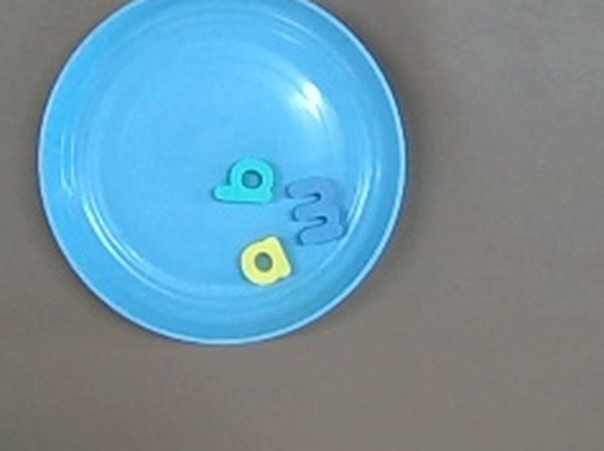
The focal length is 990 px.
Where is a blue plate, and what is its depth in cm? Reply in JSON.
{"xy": [217, 75], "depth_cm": 55.0}
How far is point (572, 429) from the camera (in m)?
0.579
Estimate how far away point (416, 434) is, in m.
0.576
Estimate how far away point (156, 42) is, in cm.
54.2
